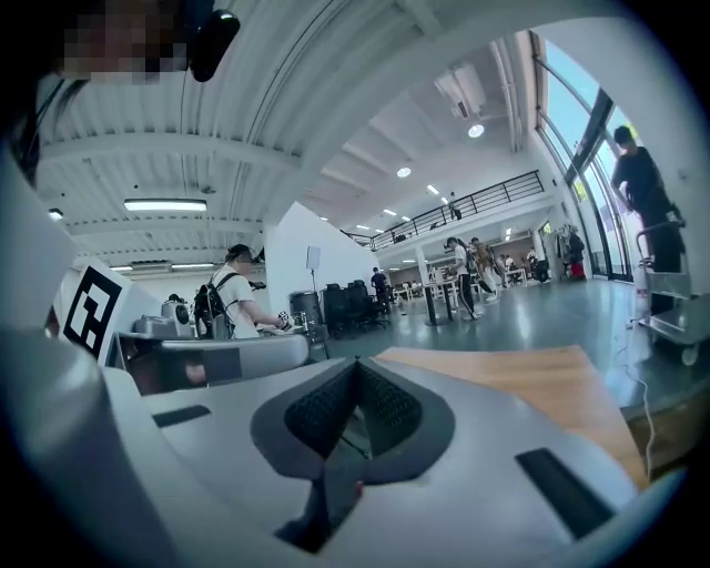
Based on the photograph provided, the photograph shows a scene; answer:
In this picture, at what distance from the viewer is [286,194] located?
2210mm

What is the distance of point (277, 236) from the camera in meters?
3.26

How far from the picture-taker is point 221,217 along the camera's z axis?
2.61 m

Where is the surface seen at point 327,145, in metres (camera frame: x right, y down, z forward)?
(-0.334, -1.403, 1.502)

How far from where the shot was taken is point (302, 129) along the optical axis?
4.684 ft

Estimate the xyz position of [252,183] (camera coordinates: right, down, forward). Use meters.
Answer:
(-1.595, -1.401, 2.061)

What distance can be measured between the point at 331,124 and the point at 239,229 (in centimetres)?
273.0

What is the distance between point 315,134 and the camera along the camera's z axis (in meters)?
1.51

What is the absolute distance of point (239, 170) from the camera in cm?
172.6

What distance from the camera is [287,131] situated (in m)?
1.41

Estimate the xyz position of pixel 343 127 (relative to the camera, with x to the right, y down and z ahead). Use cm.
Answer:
(-15.2, -145.3, 129.2)

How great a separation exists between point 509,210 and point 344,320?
6072mm

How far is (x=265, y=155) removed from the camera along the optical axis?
1.53 m

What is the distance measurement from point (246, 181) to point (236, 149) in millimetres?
748

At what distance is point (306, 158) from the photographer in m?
1.71
